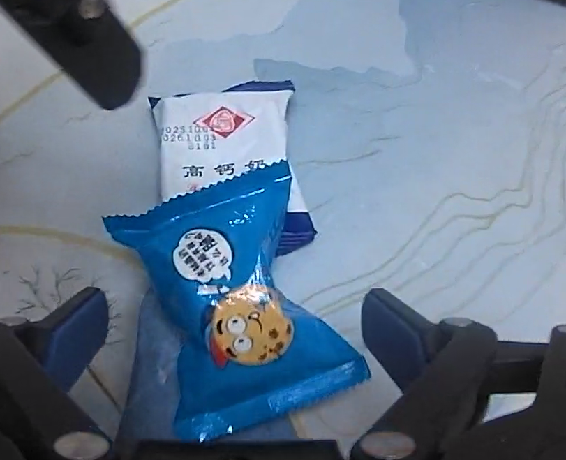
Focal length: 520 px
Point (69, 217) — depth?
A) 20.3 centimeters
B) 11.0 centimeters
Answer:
A
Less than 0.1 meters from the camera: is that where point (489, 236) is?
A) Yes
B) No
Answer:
B
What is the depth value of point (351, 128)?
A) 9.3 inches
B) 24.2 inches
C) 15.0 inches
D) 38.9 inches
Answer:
A
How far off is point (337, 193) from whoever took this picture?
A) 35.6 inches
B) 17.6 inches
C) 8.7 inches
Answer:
C
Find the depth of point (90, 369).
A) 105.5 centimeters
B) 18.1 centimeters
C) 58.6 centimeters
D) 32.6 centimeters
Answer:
B
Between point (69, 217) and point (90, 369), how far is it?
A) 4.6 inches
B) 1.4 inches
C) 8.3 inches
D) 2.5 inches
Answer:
D
